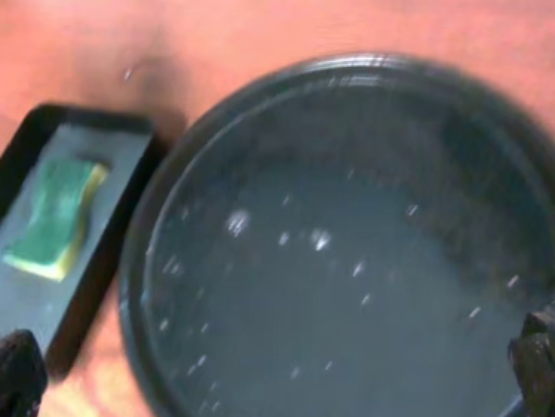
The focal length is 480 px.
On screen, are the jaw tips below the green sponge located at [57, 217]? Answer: Yes.
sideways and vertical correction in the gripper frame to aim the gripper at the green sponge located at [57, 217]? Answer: The gripper should go 20.6 cm left and 15.2 cm down.
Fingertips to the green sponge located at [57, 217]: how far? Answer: 42.6 cm in a straight line.
